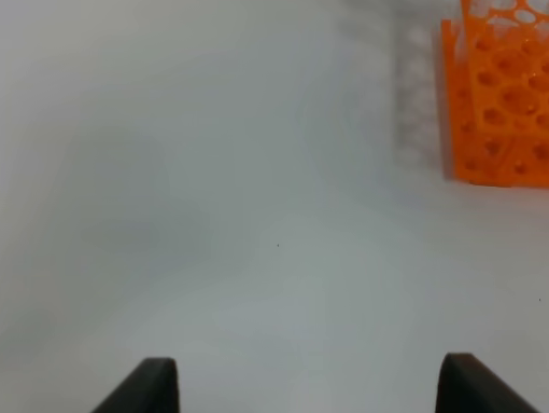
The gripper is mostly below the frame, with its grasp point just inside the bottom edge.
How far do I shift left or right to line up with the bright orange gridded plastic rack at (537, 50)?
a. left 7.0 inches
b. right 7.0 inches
b

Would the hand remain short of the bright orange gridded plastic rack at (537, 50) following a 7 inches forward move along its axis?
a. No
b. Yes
b

